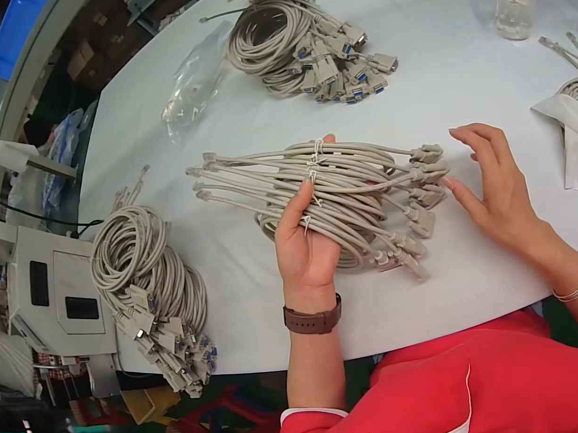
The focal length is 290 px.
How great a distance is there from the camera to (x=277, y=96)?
0.507 metres

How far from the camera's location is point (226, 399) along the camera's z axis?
1.033 metres

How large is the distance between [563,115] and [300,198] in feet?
1.198

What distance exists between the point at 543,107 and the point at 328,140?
12.20 inches

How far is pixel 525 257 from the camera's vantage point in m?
0.232

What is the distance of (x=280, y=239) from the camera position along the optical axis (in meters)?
0.288

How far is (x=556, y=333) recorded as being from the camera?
31.6cm

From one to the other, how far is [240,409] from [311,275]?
0.997 metres

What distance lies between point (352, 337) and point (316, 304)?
4.28 inches

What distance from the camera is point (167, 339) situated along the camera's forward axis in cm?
39.8

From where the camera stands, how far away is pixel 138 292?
0.382 m

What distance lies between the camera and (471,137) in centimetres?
24.3

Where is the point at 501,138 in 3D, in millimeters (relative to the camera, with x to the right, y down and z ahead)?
(216, -84, 233)

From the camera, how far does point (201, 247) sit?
20.95 inches

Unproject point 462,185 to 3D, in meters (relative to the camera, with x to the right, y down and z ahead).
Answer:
(0.184, -0.034, 0.270)

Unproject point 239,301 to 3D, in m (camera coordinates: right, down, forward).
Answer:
(-0.088, 0.143, 0.476)

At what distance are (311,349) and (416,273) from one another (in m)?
0.153
